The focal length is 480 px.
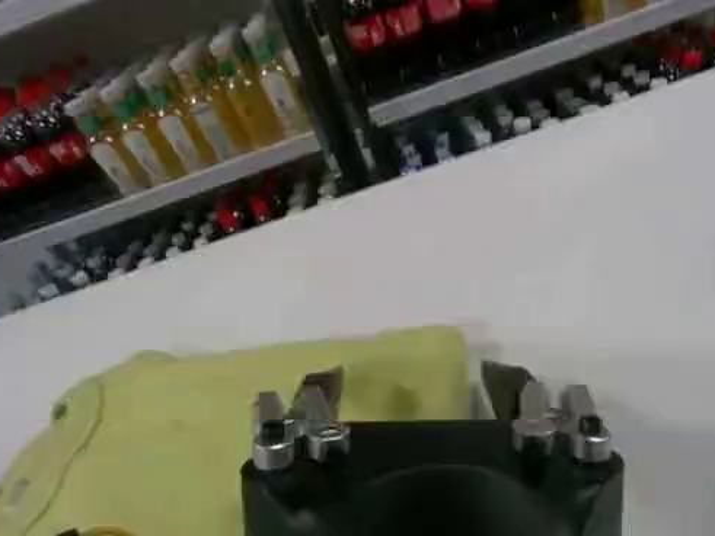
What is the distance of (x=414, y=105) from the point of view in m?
0.902

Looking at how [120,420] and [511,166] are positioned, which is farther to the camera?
[511,166]

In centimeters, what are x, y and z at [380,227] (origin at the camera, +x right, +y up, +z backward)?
(2.0, 3.3, -39.6)

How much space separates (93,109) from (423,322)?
0.920 metres

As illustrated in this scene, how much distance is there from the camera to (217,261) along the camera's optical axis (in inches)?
17.92

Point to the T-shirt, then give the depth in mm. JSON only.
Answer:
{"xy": [179, 421], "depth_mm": 292}

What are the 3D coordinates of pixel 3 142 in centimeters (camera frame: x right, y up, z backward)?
(-66.3, 23.7, -97.7)

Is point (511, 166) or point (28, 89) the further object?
point (28, 89)

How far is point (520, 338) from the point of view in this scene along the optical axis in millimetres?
245

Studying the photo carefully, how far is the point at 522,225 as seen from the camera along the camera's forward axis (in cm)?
32.6

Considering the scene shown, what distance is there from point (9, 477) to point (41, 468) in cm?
2.4

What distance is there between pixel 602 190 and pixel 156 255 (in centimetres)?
102.3

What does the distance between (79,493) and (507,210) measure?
0.318 m

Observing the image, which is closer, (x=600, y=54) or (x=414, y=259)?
(x=414, y=259)

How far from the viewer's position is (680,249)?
0.824 ft

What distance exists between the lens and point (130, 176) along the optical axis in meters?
1.008

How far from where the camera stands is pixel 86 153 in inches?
38.95

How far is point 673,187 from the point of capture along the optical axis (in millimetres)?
298
